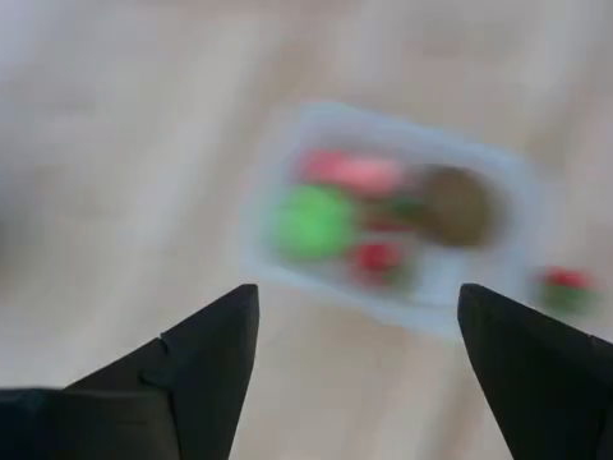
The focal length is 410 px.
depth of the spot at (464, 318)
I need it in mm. 102 mm
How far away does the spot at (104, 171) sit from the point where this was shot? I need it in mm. 333 mm
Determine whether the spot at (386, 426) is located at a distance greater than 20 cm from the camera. yep
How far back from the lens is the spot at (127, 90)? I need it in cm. 34.5 cm
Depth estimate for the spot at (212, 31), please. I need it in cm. 34.9 cm
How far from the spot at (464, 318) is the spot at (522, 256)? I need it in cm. 22.6 cm
